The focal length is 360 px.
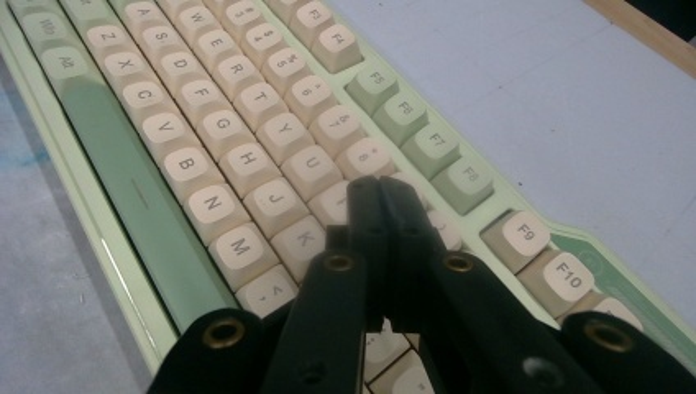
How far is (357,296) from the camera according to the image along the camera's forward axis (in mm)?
64

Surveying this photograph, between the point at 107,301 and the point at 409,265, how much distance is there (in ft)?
0.375

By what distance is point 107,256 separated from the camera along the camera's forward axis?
4.59 inches

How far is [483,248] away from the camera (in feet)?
0.425

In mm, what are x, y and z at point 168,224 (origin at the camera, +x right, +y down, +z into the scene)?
(-59, 9, 116)

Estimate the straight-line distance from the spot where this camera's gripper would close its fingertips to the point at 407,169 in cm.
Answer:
3.6

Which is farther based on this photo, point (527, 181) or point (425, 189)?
point (527, 181)

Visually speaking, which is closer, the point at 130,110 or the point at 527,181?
the point at 130,110

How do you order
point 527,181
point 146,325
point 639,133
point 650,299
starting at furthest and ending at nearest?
1. point 639,133
2. point 527,181
3. point 650,299
4. point 146,325

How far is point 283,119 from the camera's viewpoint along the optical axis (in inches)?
5.56

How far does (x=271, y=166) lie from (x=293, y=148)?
0.037ft

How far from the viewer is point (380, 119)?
0.149 meters

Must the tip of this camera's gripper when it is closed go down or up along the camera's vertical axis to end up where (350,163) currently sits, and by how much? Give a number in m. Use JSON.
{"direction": "up", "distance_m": 0.019}

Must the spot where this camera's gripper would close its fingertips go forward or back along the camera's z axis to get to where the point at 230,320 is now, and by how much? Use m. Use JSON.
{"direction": "back", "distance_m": 0.051}

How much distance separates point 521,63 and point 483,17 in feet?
0.161

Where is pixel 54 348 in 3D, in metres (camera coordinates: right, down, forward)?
(-0.098, 0.051, 0.118)

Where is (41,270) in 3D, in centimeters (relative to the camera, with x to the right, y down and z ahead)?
(-11.1, 2.7, 12.9)

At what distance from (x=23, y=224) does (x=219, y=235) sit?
0.275 feet

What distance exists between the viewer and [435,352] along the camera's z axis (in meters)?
0.070

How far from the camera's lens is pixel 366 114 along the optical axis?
154mm

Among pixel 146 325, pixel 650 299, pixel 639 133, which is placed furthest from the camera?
pixel 639 133

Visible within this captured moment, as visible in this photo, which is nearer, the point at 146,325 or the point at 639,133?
the point at 146,325

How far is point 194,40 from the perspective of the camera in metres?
0.160

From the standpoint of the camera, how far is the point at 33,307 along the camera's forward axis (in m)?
0.123

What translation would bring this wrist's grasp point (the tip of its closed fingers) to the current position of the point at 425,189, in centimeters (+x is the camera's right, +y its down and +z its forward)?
(2.1, -0.9, 2.4)

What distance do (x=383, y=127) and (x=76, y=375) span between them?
0.139 m

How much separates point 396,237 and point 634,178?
7.81 inches
